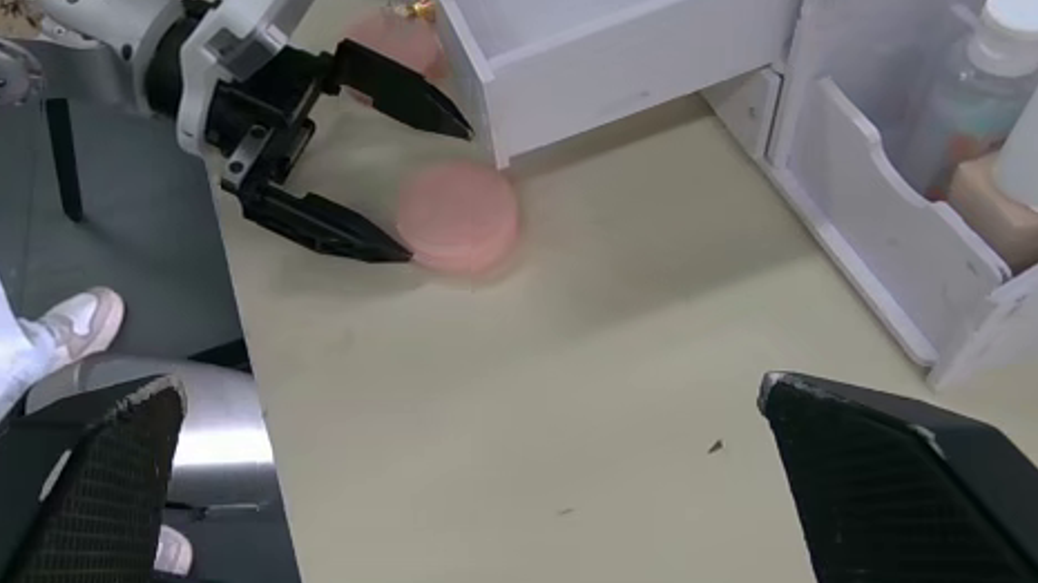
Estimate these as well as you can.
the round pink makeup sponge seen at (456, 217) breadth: 5.2 cm
